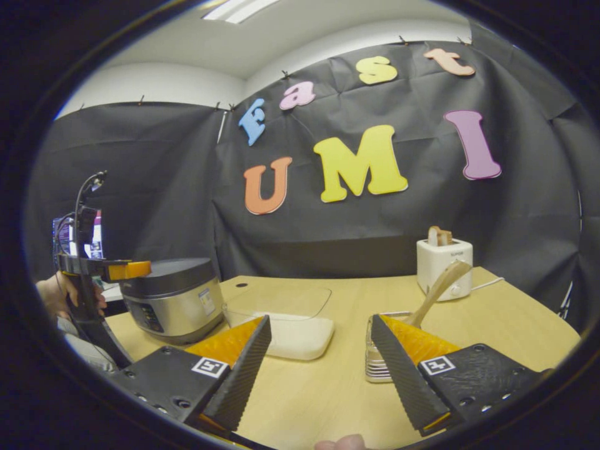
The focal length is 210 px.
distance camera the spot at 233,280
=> 99.3cm.
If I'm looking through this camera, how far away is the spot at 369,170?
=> 70.6cm.
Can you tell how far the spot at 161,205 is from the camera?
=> 102.4cm.
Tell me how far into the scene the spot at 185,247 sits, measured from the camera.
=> 109.5cm.
